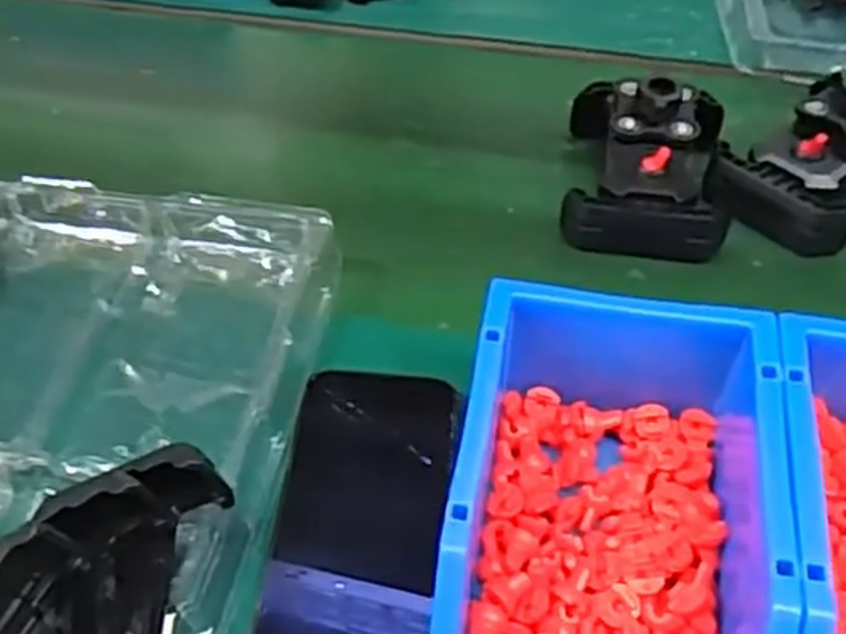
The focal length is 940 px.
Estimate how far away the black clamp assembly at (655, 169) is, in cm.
56.8
